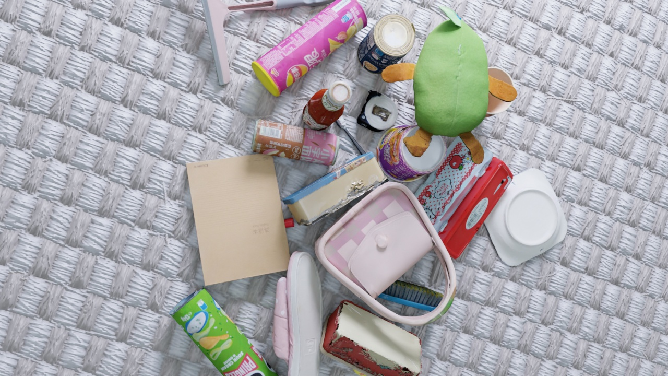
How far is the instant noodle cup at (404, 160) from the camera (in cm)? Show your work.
Edge pixels: (376, 153), (445, 153)
Actual size ~ 12.4 cm
Size in pixels = 445 - 376 = 69 px
Focal length ~ 480 px
Distance = focal length * actual size / size in pixels = 480 * 12.4 / 69 = 86.3 cm
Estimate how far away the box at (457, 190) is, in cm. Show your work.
Edge pixels: (505, 163), (446, 247)
Actual size ~ 19.2 cm
Size in pixels = sqrt((505 - 446)**2 + (247 - 163)**2) = 103 px
Distance = focal length * actual size / size in pixels = 480 * 19.2 / 103 = 89.5 cm
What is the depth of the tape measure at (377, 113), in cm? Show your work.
Edge pixels: (386, 96), (371, 130)
Actual size ~ 6.9 cm
Size in pixels = sqrt((386 - 371)**2 + (130 - 96)**2) = 37 px
Distance = focal length * actual size / size in pixels = 480 * 6.9 / 37 = 89.5 cm
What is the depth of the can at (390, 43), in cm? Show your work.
Edge pixels: (406, 18), (365, 69)
Actual size ~ 11.6 cm
Size in pixels = sqrt((406 - 365)**2 + (69 - 18)**2) = 65 px
Distance = focal length * actual size / size in pixels = 480 * 11.6 / 65 = 85.7 cm
